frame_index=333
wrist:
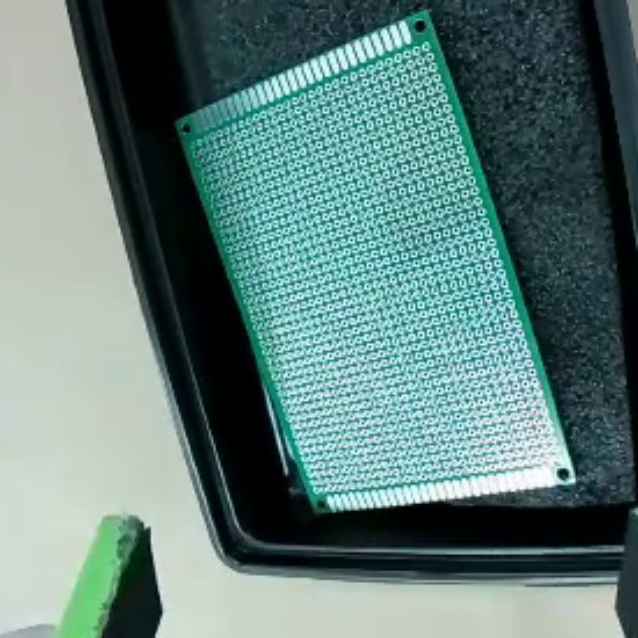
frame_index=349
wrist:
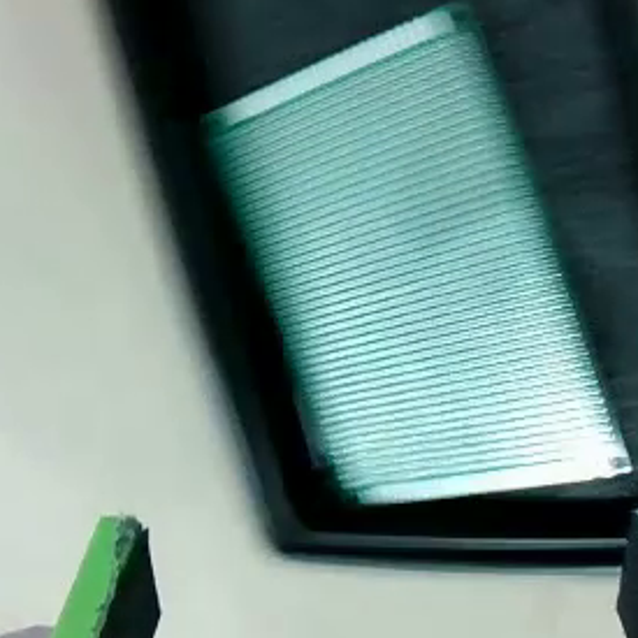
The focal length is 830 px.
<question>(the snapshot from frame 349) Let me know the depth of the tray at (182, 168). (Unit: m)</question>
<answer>Approx. 0.219 m.</answer>
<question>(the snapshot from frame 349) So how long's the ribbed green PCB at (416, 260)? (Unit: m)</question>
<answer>Approx. 0.121 m.</answer>
